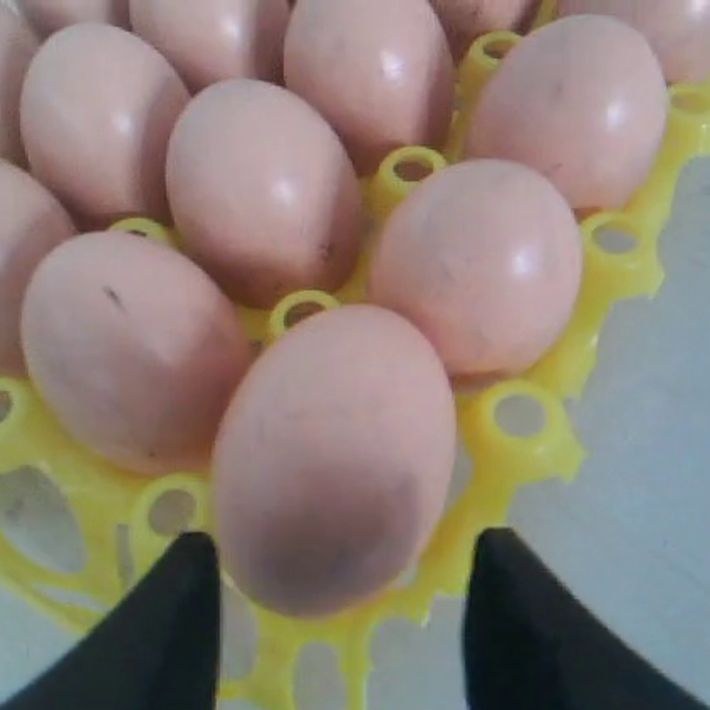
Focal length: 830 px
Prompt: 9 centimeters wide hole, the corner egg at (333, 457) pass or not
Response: Yes.

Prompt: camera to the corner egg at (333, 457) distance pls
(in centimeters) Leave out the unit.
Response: 12.3

